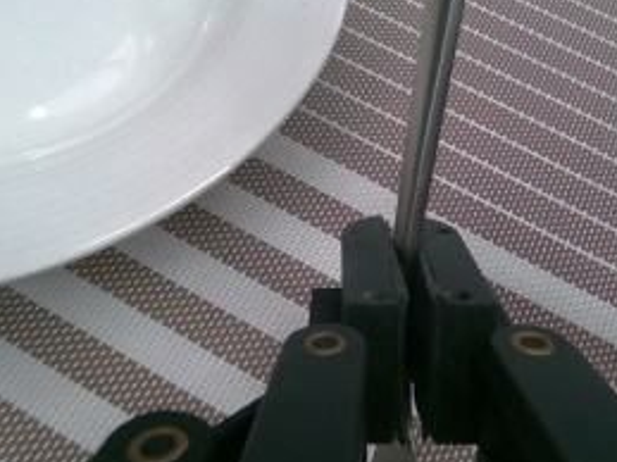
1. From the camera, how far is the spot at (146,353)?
Roughly 5.5 in.
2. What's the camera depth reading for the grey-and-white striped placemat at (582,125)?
6.8 in.
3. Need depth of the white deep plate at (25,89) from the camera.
The camera is 6.4 in from the white deep plate at (25,89).
